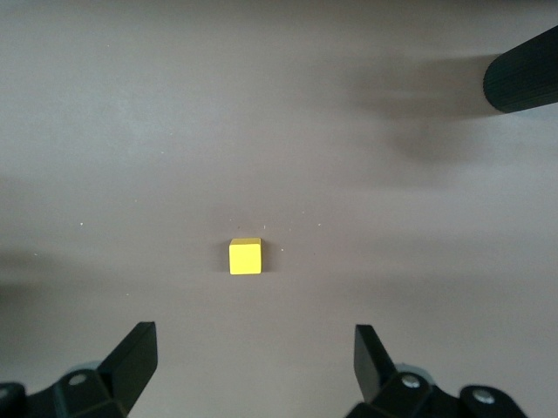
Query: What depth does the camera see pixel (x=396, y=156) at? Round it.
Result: Pixel (x=396, y=156) lies at roughly 57 centimetres from the camera.
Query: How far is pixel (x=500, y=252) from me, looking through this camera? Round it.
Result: Pixel (x=500, y=252) lies at roughly 59 centimetres from the camera.
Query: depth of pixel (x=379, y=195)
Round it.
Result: Looking through the camera, pixel (x=379, y=195) is about 58 centimetres away.
